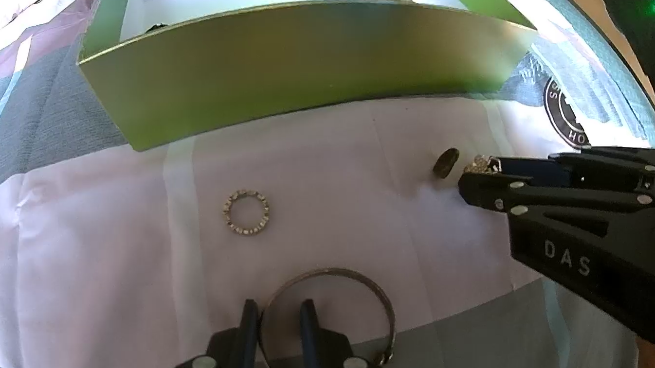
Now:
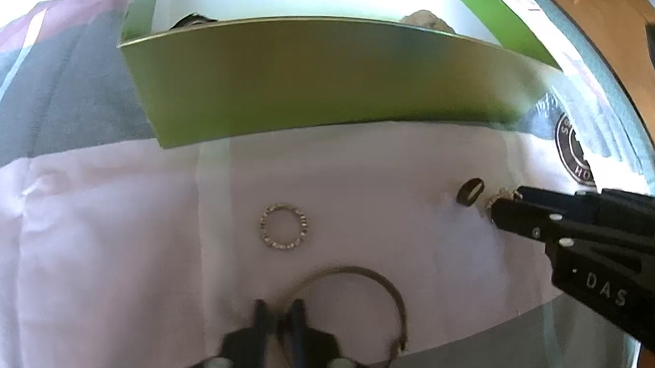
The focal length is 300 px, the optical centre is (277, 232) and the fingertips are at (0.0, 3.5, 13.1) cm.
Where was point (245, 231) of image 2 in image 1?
[210, 220]
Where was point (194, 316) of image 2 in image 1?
[167, 304]
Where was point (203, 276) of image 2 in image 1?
[173, 266]
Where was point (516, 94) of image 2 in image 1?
[492, 60]
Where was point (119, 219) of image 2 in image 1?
[98, 220]
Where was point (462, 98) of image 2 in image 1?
[433, 69]
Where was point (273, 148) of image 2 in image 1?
[236, 140]
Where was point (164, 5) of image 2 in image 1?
[136, 17]
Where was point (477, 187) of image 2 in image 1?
[453, 157]
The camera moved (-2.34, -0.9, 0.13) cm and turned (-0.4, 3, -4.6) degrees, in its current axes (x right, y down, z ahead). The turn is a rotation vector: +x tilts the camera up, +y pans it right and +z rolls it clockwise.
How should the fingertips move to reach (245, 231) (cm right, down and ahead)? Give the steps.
Same point in image 1: (210, 220)
Lens distortion: small
Corrected for the turn = (210, 220) rotated by (0.4, -3, 4.6) degrees = (195, 212)
Shift in x = 195 - 245 = -50 px
Pixels from centre = 195 - 277 = -82 px
Depth = (focal length * move right - pixels from centre * move ahead) / shift = (300 * (-2.34) - (-82) * 0.13) / (-50) = (-702 - (-10.66)) / (-50) = -691.34 / (-50) = 13.8 cm
Right of the camera = (x - centre x) * depth / focal length = (245 - 277) * 13.8 / 300 = -1.5 cm
Down from the camera = (y - centre y) * depth / focal length = (231 - 232) * 13.8 / 300 = 0.0 cm
Offset = (right, down, depth) - fingertips = (-1.5, 0.0, 13.8) - (0.0, 3.5, 13.1) = (-1.5, -3.5, 0.7) cm
Between the fingers? no
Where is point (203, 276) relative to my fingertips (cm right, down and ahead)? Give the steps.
Same point in image 1: (173, 266)
Lens distortion: small
Corrected for the turn = (173, 266) rotated by (0.4, -3, 4.6) degrees = (153, 255)
Shift in x = 153 - 203 = -50 px
Pixels from centre = 153 - 277 = -124 px
Depth = (focal length * move right - pixels from centre * move ahead) / shift = (300 * (-2.34) - (-124) * 0.13) / (-50) = (-702 - (-16.12)) / (-50) = -685.88 / (-50) = 13.7 cm
Right of the camera ~ -3.5 cm
Down from the camera ~ 2.1 cm
Offset = (right, down, depth) - fingertips = (-3.5, 2.1, 13.7) - (0.0, 3.5, 13.1) = (-3.5, -1.4, 0.6) cm
Between the fingers? maybe
